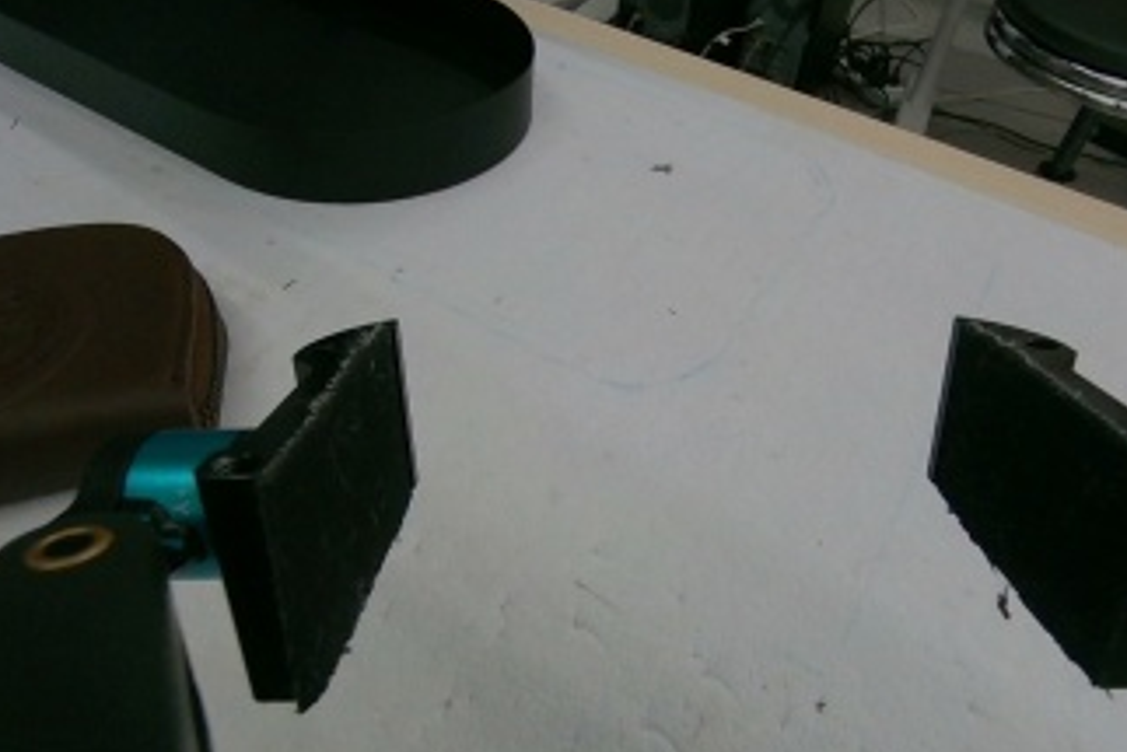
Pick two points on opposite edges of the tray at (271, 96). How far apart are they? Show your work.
Actual size ≈ 19.8 cm
Opposite edges: (68, 96), (530, 96)
Size in pixels = 530 - 68 = 462 px
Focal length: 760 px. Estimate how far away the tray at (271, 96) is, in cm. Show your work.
Distance from the camera = focal length * actual size / size in pixels = 760 * 19.8 / 462 = 32.6 cm
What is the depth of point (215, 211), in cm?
28.5
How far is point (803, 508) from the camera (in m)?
0.22
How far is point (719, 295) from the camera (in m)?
0.28
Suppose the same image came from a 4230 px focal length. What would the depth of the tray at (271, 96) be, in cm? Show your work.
Distance from the camera = focal length * actual size / size in pixels = 4230 * 19.8 / 462 = 181.3 cm
